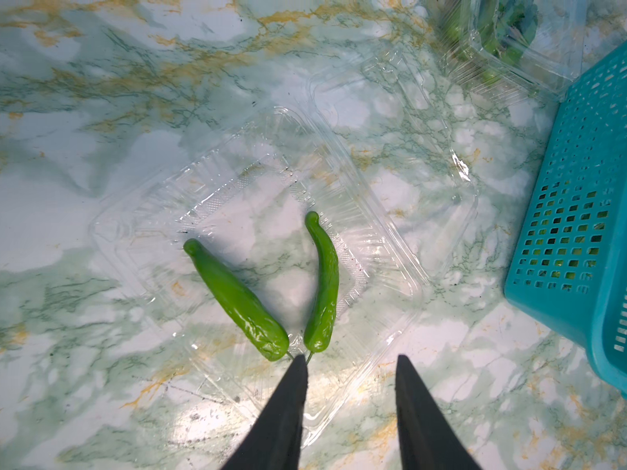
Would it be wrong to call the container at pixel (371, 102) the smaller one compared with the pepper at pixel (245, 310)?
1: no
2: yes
2
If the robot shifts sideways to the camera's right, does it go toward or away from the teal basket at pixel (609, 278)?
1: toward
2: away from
1
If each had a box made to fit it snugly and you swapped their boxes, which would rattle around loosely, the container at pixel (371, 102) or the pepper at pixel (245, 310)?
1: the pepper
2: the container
1
